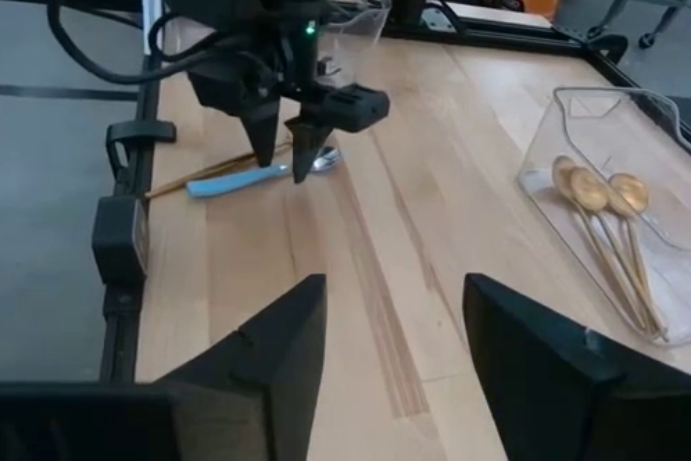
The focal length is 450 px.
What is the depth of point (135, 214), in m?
0.30
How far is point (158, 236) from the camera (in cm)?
35.4
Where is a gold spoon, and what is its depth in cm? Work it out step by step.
Location: (590, 189)
Opposite edges: (578, 168), (647, 302)
Size in pixels = √((647 - 578)² + (302 - 168)²) = 151 px
Real size ≈ 15.7 cm
Depth = focal length · real size / size in pixels = 450 · 15.7 / 151 = 46.8 cm
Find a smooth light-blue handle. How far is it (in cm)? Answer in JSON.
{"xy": [211, 188], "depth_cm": 39.4}
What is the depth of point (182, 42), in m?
0.55
